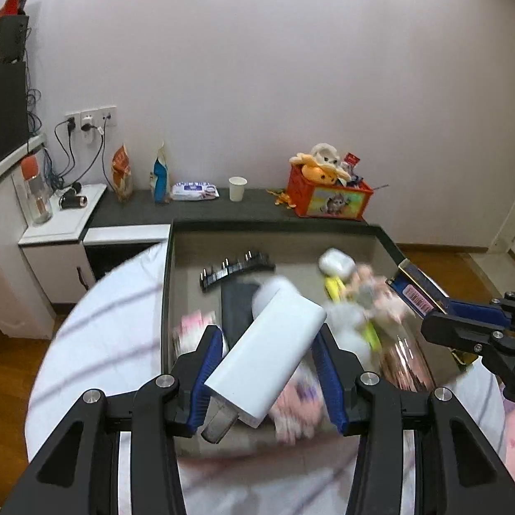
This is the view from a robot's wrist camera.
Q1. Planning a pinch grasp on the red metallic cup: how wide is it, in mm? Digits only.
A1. Not in the image.

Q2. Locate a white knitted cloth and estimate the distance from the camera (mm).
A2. Not in frame.

Q3. Where in the image can you see a white power bank?
A3. x=266, y=354

